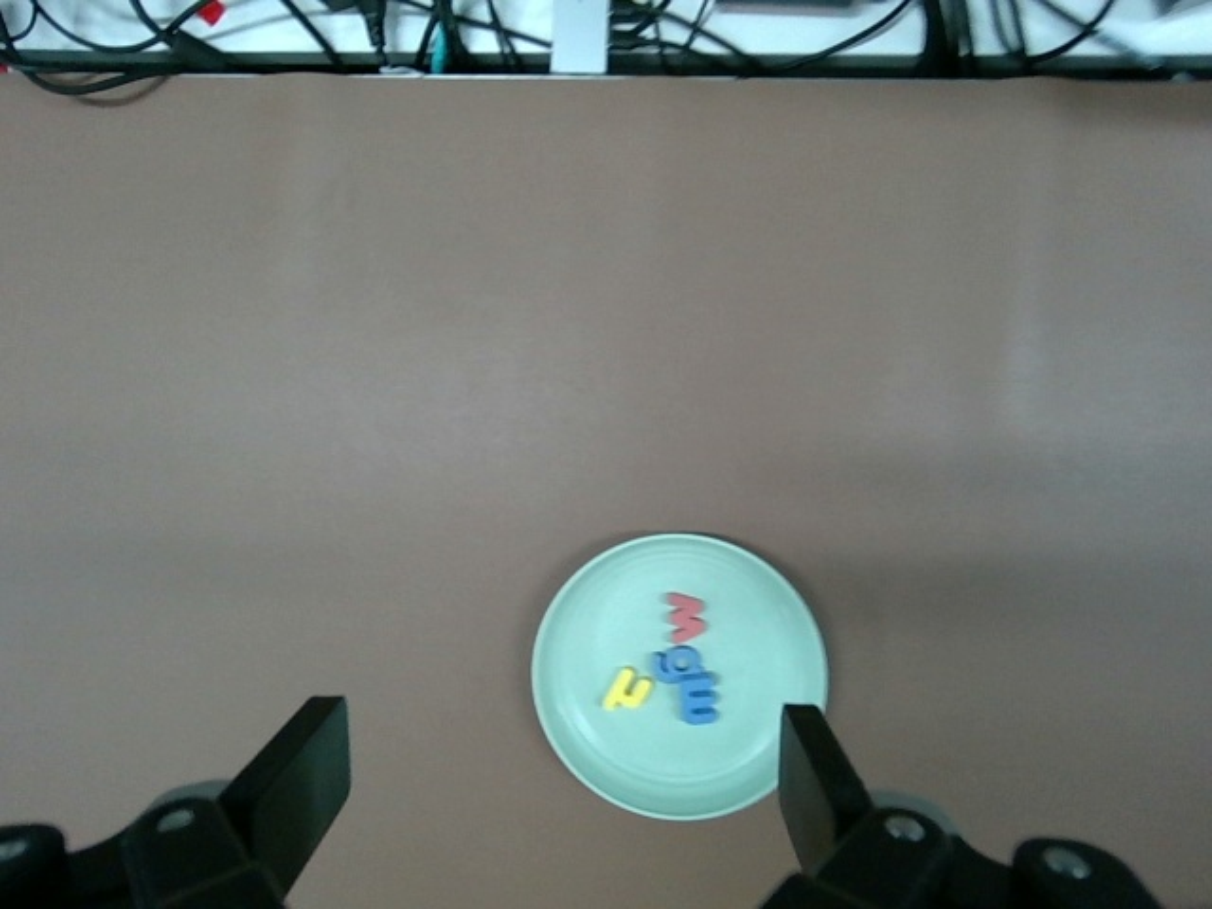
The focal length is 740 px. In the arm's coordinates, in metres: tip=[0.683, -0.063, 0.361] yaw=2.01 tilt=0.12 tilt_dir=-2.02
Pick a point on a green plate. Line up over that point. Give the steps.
Green plate: at (663, 766)
Where the gripper would land: (635, 552)
Offset right in the picture: about 0.017 m
Offset up in the picture: about -0.156 m
Picture right, in the arm's axes = (cos(yaw), sin(yaw)) = (cos(2.01), sin(2.01)) = (-0.425, 0.905)
Picture up, in the arm's axes = (-sin(yaw), cos(yaw)) = (-0.905, -0.425)
Move = offset right * picture right + offset up * picture up = 0.017 * (-0.425, 0.905) + (-0.156) * (-0.905, -0.425) = (0.134, 0.082) m
New position = tip + move = (0.683, -0.063) + (0.134, 0.082) = (0.817, 0.019) m
Length of the move = sqrt(0.134^2 + 0.082^2) = 0.157 m
Lined up before moving (within 0.02 m)? 0.157 >= 0.02, so no
